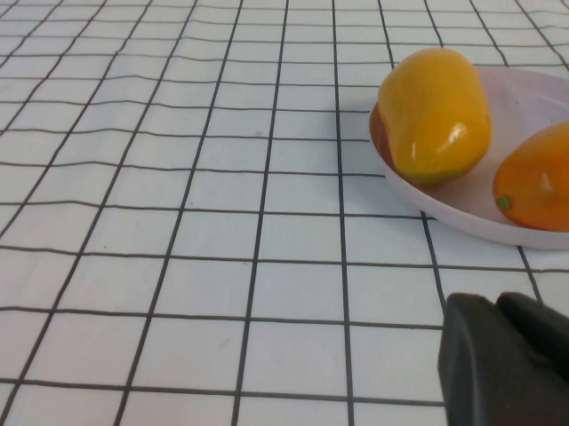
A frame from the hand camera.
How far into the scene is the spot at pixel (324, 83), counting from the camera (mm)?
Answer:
418mm
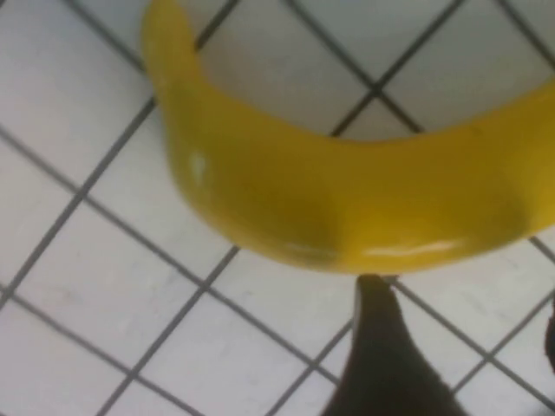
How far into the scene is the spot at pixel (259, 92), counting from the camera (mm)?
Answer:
170mm
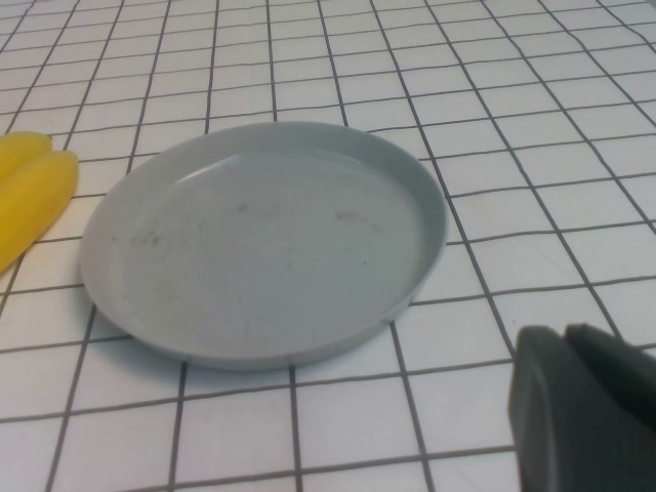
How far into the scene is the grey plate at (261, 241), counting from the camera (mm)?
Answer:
341mm
